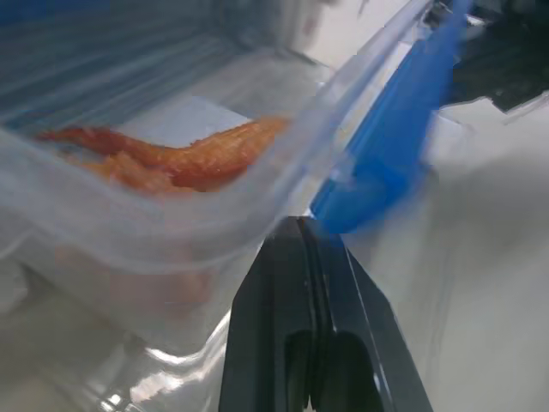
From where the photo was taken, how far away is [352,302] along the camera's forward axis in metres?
0.063

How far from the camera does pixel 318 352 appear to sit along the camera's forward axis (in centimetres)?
6.1

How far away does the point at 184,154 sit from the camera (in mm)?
140

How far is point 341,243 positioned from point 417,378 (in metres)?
0.032

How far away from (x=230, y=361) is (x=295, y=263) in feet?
0.078

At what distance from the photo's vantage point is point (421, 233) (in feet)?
0.603

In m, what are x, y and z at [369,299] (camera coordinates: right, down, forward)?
(0.018, 0.018, 0.065)

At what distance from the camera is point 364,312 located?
0.204ft

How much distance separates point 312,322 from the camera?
0.060 meters

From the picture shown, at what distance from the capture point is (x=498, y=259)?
0.596 feet

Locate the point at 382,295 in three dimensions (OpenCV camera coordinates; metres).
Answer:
(0.022, 0.018, 0.068)

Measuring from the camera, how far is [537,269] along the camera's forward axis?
0.181 metres

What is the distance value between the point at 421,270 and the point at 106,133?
0.159 m

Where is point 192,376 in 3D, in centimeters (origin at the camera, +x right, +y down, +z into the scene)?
(-2.8, 5.9, 11.7)

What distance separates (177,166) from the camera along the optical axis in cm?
13.7
